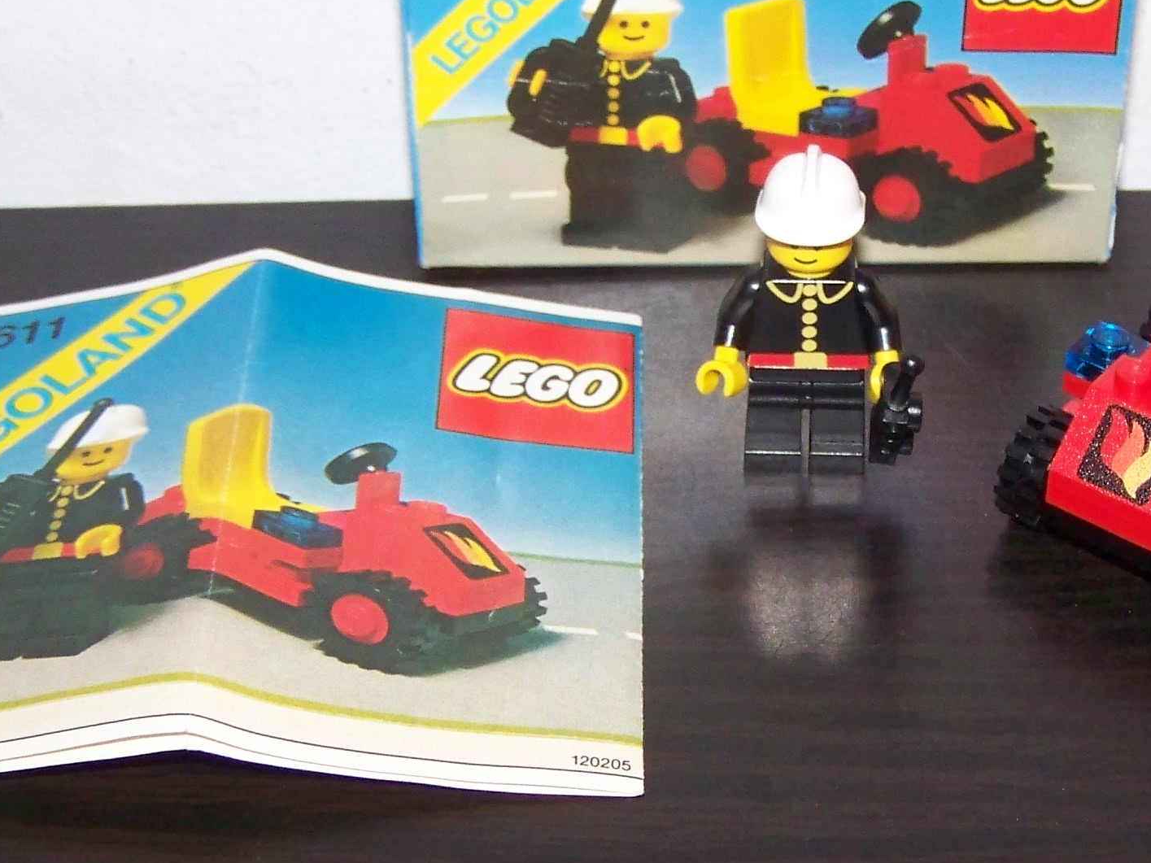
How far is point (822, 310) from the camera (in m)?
0.335
